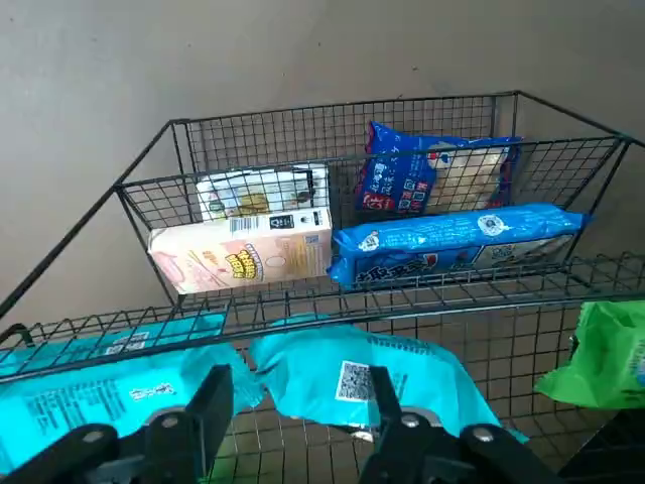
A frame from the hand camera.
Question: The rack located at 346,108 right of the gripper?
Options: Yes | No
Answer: Yes

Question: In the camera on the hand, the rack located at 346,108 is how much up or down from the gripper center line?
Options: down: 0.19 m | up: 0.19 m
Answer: up: 0.19 m

